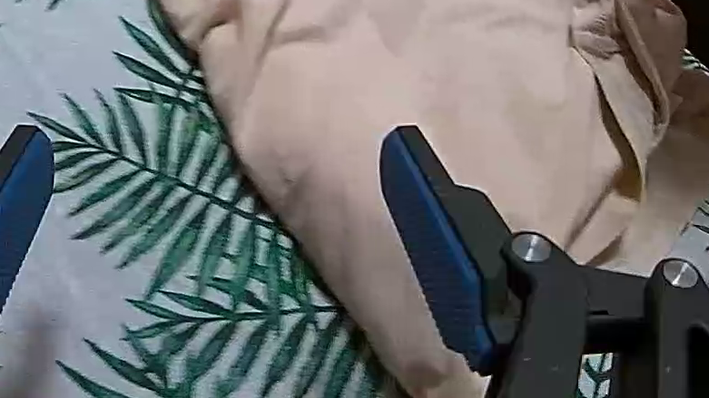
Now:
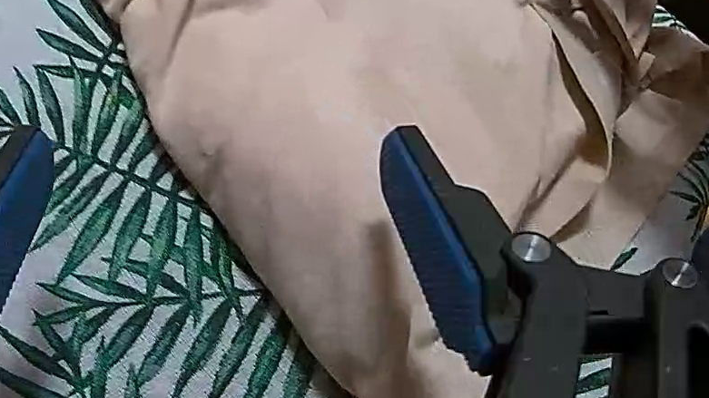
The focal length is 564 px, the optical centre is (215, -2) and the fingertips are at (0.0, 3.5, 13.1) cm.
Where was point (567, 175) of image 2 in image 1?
[603, 207]
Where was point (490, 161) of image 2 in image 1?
[537, 195]
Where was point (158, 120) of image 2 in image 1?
[240, 146]
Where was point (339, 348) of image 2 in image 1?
[413, 359]
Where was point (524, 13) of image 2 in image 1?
[569, 55]
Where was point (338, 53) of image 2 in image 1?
[402, 88]
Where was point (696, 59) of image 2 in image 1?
out of view
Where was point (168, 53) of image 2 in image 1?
[249, 83]
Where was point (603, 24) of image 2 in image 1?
[638, 67]
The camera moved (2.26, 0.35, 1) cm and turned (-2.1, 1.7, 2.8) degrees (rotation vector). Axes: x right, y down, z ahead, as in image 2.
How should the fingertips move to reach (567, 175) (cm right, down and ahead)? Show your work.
Same point in image 1: (603, 207)
Lens distortion: too large to triangulate
Depth ≈ 16.1 cm
Right of the camera ≈ 12.3 cm
Down from the camera ≈ 6.2 cm
Offset = (right, down, depth) − fingertips = (12.3, 6.2, 16.1) − (0.0, 3.5, 13.1) = (12.3, 2.7, 3.0) cm
Between the fingers? no
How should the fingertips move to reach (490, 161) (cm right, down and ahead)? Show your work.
Same point in image 1: (537, 195)
Lens distortion: too large to triangulate
Depth ≈ 15.2 cm
Right of the camera ≈ 8.4 cm
Down from the camera ≈ 5.0 cm
Offset = (right, down, depth) − fingertips = (8.4, 5.0, 15.2) − (0.0, 3.5, 13.1) = (8.4, 1.5, 2.1) cm
Between the fingers? no
